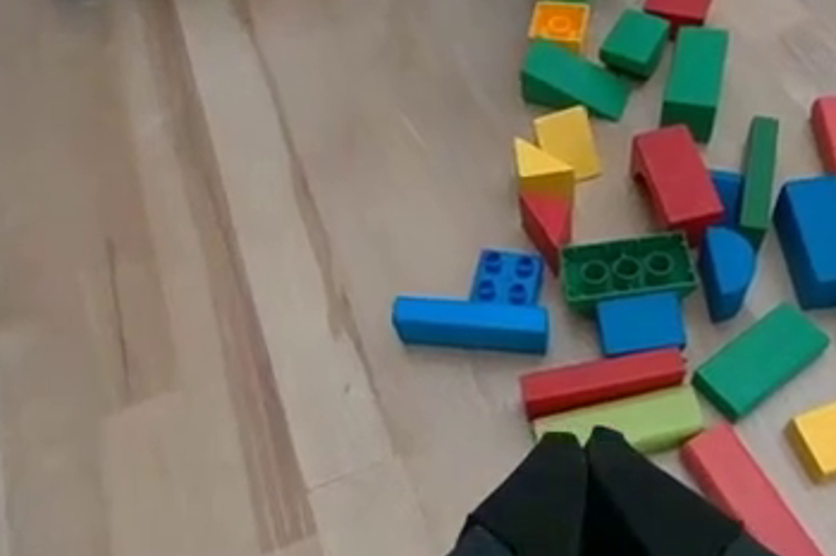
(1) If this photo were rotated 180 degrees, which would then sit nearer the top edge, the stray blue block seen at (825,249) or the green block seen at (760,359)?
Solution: the green block
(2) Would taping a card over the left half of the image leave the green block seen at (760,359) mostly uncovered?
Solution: yes
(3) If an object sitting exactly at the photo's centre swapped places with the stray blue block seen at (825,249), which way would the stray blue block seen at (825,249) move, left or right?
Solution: left
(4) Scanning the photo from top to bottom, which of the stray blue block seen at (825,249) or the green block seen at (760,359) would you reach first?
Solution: the stray blue block
